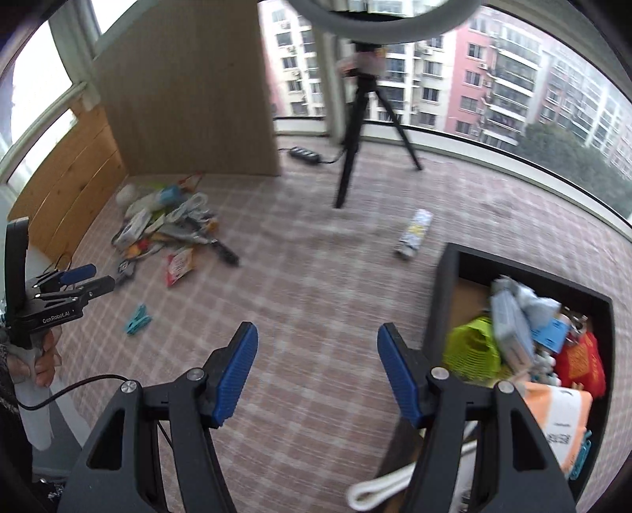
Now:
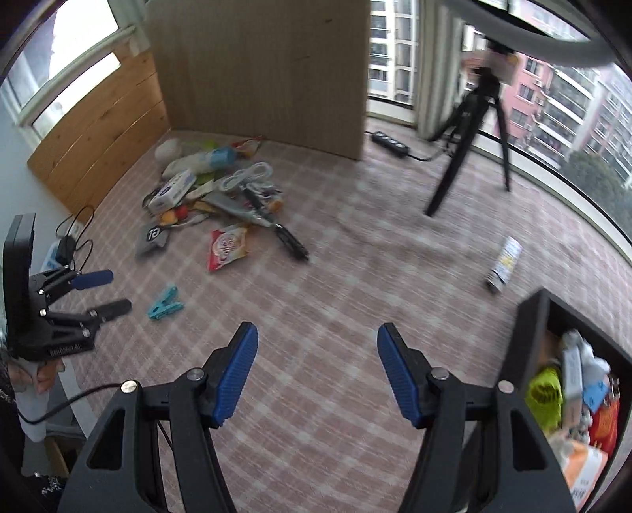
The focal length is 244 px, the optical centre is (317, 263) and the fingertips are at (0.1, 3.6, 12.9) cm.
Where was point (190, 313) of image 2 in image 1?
[157, 323]
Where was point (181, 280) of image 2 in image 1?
[147, 299]
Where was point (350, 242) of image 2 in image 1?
[271, 243]
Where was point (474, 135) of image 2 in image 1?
[361, 128]
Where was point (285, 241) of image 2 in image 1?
[220, 252]
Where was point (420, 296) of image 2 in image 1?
[332, 275]
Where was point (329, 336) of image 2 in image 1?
[260, 319]
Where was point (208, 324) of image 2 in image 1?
[170, 328]
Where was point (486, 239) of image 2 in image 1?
[394, 216]
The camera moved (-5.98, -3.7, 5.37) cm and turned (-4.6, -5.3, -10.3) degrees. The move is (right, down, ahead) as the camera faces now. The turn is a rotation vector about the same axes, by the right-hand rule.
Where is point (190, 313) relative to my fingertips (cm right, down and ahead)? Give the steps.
Same point in image 1: (157, 323)
Lens distortion: large, but it has little effect on this depth
Without the rotation = (157, 323) rotated by (4.6, 5.3, 10.3) degrees = (183, 274)
Shift in y = 274 - 313 = -39 px
Pixels from centre = 274 - 263 = 11 px
Depth = (focal length * move down - pixels from centre * move ahead) / shift = (244 * (-3.7) - 11 * 5.37) / (-39) = (-902.8 - 59.07) / (-39) = -961.87 / (-39) = 24.7 cm
Right of the camera: about -14.4 cm
Down from the camera: about 5.8 cm
From the fingertips = (right, down, depth) - fingertips = (-14.4, 5.8, 24.7) - (0.1, 3.6, 12.9) = (-14.5, 2.2, 11.8) cm
Between the fingers? no
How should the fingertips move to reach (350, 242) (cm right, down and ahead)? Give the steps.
Same point in image 1: (271, 243)
Lens distortion: small
Without the rotation = (271, 243) rotated by (4.6, 5.3, 10.3) degrees = (300, 218)
Shift in x = 300 - 350 = -50 px
Pixels from centre = 300 - 317 = -17 px
Depth = (focal length * move right - pixels from centre * move ahead) / shift = (244 * (-5.98) - (-17) * 5.37) / (-50) = (-1459.12 - (-91.29)) / (-50) = -1367.83 / (-50) = 27.4 cm
Right of the camera = (x - centre x) * depth / focal length = (350 - 317) * 27.4 / 244 = 3.7 cm
Down from the camera = (y - centre y) * depth / focal length = (242 - 263) * 27.4 / 244 = -2.4 cm
From the fingertips = (right, down, depth) - fingertips = (3.7, -2.4, 27.4) - (0.1, 3.6, 12.9) = (3.6, -6.0, 14.5) cm
Between the fingers? no
